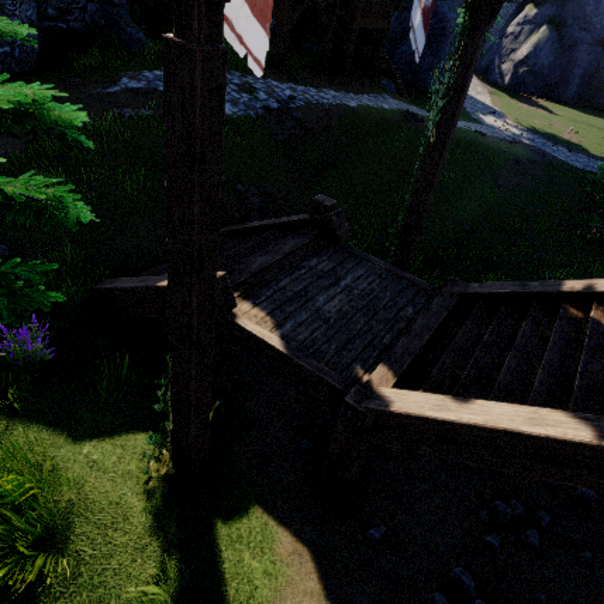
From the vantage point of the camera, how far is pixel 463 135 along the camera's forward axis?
20914 mm

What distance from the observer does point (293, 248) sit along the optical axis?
24.9ft

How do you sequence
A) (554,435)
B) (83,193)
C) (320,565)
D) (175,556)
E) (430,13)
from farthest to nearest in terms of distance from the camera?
(83,193), (430,13), (320,565), (175,556), (554,435)

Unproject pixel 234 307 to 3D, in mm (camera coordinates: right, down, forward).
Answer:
(-886, 54, 6137)

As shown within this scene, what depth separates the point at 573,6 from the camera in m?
39.2

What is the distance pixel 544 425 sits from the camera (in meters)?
3.92

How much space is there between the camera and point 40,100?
2452 mm

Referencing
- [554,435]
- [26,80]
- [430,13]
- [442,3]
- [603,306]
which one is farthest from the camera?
[442,3]

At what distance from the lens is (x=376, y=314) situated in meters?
6.65

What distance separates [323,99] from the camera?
14889mm

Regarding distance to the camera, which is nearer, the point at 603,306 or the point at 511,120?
the point at 603,306

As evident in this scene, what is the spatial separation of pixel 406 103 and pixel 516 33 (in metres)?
30.3

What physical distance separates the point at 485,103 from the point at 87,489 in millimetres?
38052

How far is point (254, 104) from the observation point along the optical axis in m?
13.0

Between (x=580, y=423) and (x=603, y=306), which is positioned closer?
(x=580, y=423)

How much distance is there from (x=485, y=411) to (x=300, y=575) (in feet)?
8.58

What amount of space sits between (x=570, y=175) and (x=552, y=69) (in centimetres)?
2629

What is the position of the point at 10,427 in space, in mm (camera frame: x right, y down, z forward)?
(-3527, 1500, 5859)

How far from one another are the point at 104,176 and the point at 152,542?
7370 millimetres

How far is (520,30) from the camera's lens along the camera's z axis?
41.8 m

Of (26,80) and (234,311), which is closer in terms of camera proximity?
(234,311)

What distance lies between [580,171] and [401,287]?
22.0 meters

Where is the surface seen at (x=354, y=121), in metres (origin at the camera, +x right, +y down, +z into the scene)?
(1.81, -6.20, 14.95)
